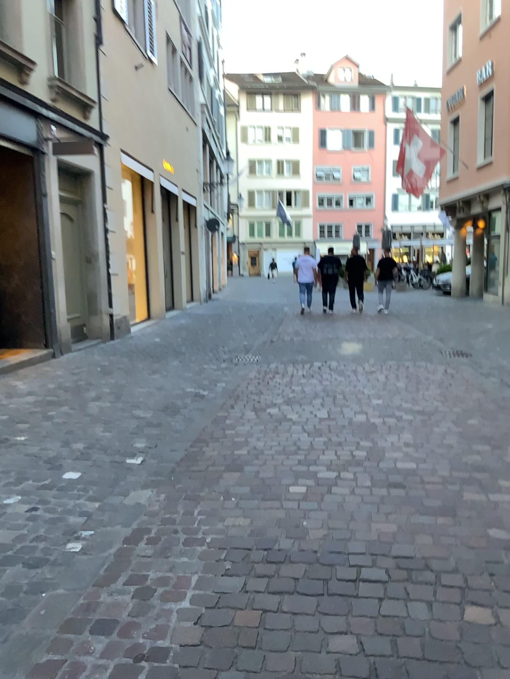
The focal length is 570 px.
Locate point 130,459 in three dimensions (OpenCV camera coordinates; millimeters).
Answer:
(-828, 849, 3807)

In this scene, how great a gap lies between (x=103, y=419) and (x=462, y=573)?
322cm

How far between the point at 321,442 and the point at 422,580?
182 cm

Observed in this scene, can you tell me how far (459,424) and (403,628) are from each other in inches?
104

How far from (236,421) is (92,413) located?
1.25 meters

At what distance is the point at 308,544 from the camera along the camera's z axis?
8.32 ft

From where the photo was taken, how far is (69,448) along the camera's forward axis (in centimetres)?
400

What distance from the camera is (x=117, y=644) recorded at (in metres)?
1.91

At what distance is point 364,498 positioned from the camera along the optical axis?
119 inches

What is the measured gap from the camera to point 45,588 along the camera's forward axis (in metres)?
2.28

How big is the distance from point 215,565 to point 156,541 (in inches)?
15.0

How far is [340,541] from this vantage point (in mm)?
2549

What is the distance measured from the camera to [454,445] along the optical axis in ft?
12.6

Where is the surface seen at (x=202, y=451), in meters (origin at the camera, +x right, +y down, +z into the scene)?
(-0.36, 0.83, 3.95)

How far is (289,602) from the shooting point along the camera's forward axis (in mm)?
2094

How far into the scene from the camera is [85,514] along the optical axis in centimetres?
296

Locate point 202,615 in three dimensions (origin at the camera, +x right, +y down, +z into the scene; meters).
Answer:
(-0.19, 1.02, 2.04)
